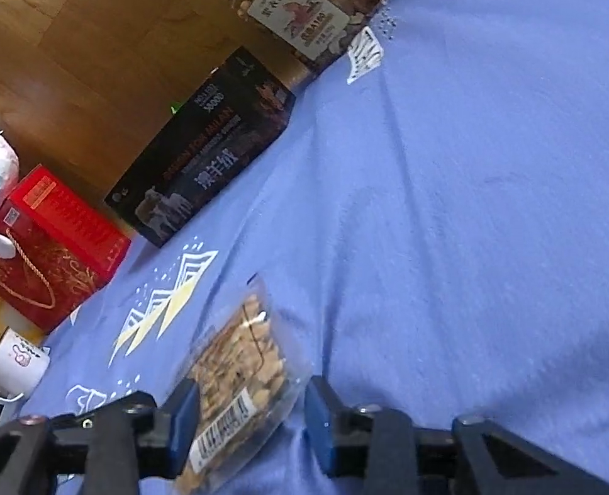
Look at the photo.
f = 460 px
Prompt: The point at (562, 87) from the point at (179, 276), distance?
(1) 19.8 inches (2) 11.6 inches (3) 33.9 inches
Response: 2

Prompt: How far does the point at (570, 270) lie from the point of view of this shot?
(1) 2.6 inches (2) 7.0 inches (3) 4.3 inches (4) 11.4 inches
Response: 3

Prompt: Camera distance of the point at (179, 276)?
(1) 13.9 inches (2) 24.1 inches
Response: 1

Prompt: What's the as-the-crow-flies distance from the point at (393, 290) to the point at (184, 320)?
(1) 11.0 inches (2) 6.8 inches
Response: 2

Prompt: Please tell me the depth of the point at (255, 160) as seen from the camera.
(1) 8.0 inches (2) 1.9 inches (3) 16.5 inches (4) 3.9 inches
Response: 3

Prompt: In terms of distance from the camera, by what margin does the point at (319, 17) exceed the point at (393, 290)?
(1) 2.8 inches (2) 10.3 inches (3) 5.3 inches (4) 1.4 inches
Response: 2

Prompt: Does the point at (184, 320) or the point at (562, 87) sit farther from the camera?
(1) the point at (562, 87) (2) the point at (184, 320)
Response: 2

